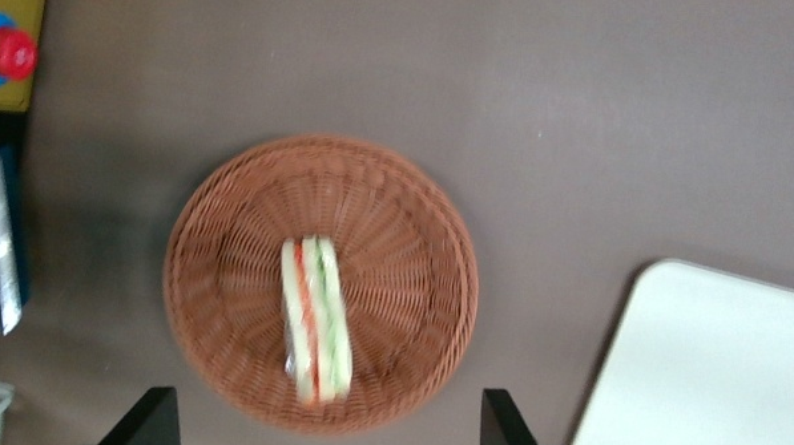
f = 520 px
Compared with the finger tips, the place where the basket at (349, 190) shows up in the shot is higher.
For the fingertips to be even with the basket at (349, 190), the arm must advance 344 millimetres.
